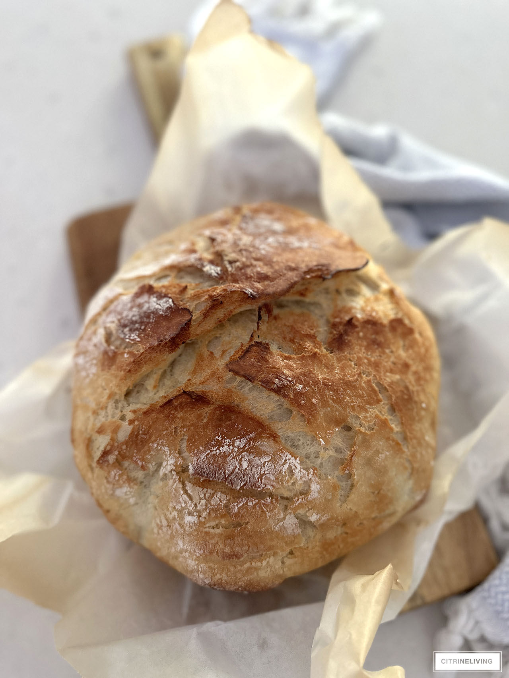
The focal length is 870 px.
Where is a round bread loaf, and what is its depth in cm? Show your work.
Location: (254, 398)
Opposite edges: (236, 588), (271, 203)
Size in pixels = sqrt((271 - 236)^2 + (588 - 203)^2) = 387 px
True size ≈ 20.2 cm
Distance = focal length * true size / size in pixels = 870 * 20.2 / 387 = 45.4 cm
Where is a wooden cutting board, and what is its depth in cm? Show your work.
Location: (100, 263)
Opposite edges: (132, 48), (466, 589)
Size in pixels = sqrt((466 - 132)^2 + (589 - 48)^2) = 636 px
True size ≈ 42.9 cm
Distance = focal length * true size / size in pixels = 870 * 42.9 / 636 = 58.7 cm
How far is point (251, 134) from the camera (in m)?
0.567
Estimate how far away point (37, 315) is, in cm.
59.9
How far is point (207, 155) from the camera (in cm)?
56.9
